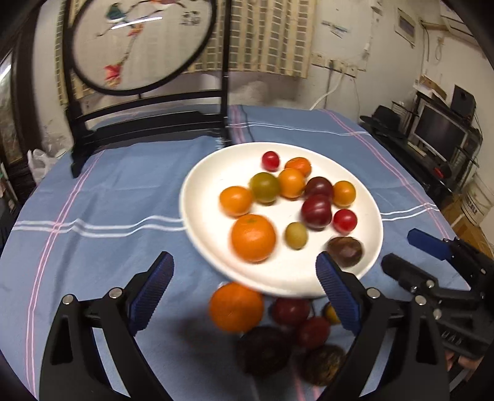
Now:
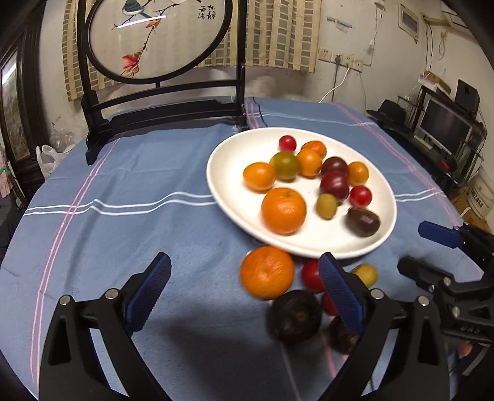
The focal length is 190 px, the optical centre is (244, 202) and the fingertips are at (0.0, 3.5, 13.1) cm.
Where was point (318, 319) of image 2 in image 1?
[286, 355]
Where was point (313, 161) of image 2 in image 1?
[296, 182]
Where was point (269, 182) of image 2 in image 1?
[245, 207]
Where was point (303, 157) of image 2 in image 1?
[285, 177]
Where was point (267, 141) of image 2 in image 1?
[249, 158]
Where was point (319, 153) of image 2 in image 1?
[303, 172]
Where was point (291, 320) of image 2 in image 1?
[258, 356]
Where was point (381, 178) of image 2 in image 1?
[369, 197]
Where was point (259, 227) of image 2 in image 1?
[227, 258]
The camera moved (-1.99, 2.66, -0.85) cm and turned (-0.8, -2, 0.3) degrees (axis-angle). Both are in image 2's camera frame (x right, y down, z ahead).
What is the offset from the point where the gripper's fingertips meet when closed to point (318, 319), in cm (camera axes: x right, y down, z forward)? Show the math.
In image 1: (286, 355)
Lens distortion: too large to triangulate
Depth by eye ≈ 11.8 cm
Right of the camera ≈ 5.7 cm
Down from the camera ≈ 9.0 cm
Offset = (right, down, depth) − fingertips = (5.7, 9.0, 11.8) − (0.0, 3.5, 13.1) = (5.7, 5.5, -1.3) cm
Between the fingers? no
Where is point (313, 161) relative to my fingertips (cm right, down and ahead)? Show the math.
In image 1: (296, 182)
Lens distortion: too large to triangulate
Depth by eye ≈ 24.1 cm
Right of the camera ≈ 9.4 cm
Down from the camera ≈ -5.6 cm
Offset = (right, down, depth) − fingertips = (9.4, -5.6, 24.1) − (0.0, 3.5, 13.1) = (9.4, -9.1, 11.0) cm
Between the fingers? no
